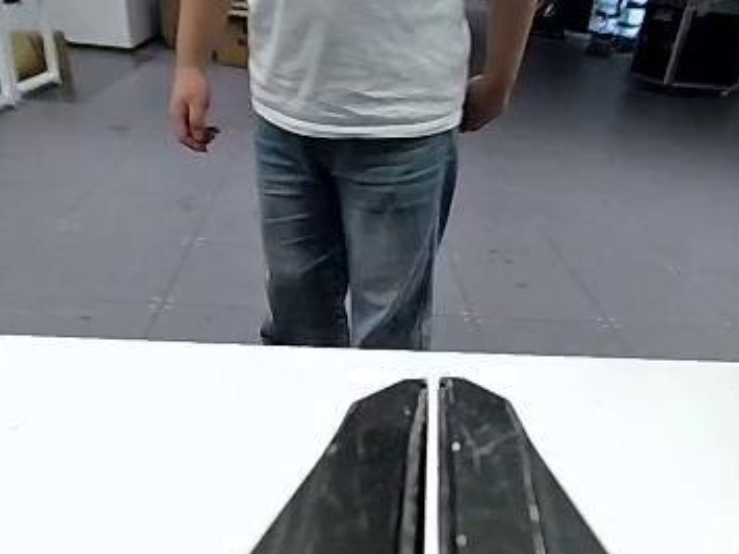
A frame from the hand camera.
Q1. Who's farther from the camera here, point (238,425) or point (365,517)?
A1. It would be point (238,425).

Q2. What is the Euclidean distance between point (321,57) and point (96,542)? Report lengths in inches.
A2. ~31.2 inches

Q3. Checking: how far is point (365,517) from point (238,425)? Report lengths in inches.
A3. About 14.2 inches.

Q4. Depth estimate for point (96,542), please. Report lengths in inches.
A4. Roughly 12.6 inches from the viewpoint.

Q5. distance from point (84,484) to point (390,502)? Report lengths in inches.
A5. About 13.6 inches.

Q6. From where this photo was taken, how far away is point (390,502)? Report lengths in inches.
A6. Its depth is about 2.5 inches.

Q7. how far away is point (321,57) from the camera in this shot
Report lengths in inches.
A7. About 38.3 inches from the camera.

